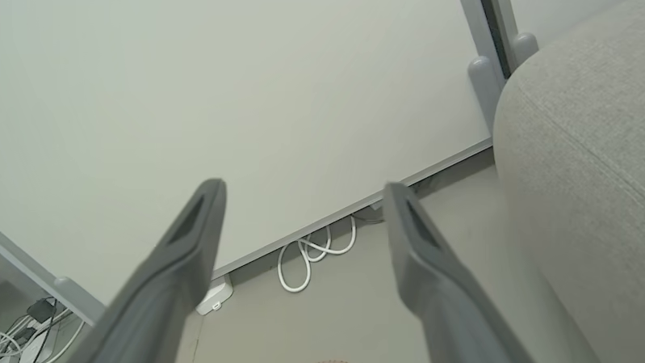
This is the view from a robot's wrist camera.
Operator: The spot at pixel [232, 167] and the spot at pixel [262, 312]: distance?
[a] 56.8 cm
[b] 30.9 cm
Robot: b
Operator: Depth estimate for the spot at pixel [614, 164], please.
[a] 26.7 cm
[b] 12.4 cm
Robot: a
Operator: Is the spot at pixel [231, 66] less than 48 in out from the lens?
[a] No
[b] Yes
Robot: b
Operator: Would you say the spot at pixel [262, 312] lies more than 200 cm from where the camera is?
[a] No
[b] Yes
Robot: a
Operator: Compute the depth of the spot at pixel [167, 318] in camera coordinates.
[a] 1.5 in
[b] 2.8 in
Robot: b
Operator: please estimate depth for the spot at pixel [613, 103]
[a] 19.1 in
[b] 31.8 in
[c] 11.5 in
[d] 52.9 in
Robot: c
